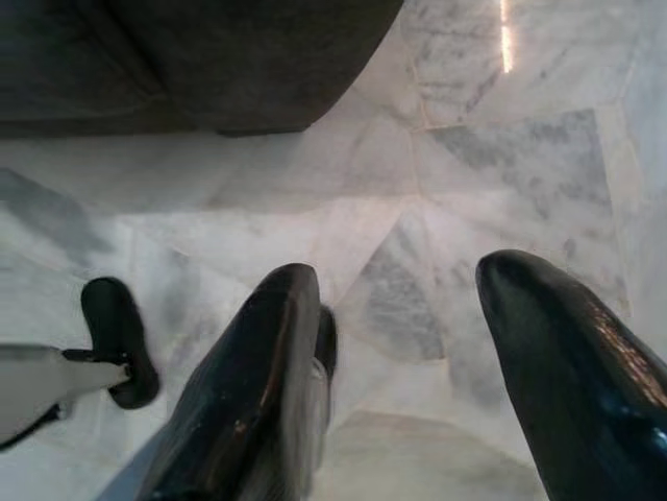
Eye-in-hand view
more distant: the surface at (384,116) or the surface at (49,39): the surface at (384,116)
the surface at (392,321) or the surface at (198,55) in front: the surface at (198,55)
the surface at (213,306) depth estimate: 63 centimeters
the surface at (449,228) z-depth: 65 centimeters
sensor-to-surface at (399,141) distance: 65 centimeters
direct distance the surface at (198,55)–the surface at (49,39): 9 centimeters
